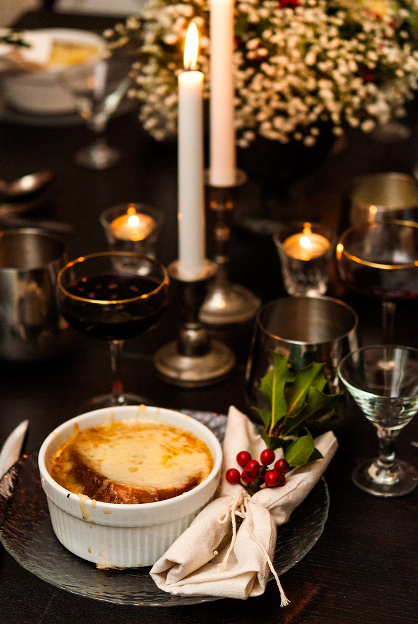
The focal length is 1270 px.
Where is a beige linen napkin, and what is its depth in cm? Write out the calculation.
Location: (252, 529)
Edges: (189, 595), (327, 432)
Size in pixels = √((327 - 189)² + (595 - 432)²) = 214 px
Actual size ≈ 13.8 cm
Depth = focal length · actual size / size in pixels = 1270 · 13.8 / 214 = 81.9 cm
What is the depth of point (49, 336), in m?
1.06
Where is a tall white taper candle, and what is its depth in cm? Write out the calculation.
Location: (191, 165)
Edges: (191, 24), (191, 279)
Size in pixels = 279 - 24 = 255 px
Actual size ≈ 20.4 cm
Depth = focal length · actual size / size in pixels = 1270 · 20.4 / 255 = 101.6 cm
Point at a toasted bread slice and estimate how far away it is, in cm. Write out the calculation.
Location: (131, 462)
Edges: (51, 465), (213, 461)
Size in pixels = √((213 - 51)² + (465 - 461)²) = 162 px
Actual size ≈ 11.1 cm
Depth = focal length · actual size / size in pixels = 1270 · 11.1 / 162 = 87.0 cm
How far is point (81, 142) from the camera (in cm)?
154.4
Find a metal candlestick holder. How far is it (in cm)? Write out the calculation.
Location: (221, 287)
Edges: (227, 324), (236, 171)
Size in pixels = √((236 - 227)² + (324 - 171)²) = 153 px
Actual size ≈ 14.1 cm
Depth = focal length · actual size / size in pixels = 1270 · 14.1 / 153 = 117.0 cm
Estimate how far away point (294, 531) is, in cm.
86.0
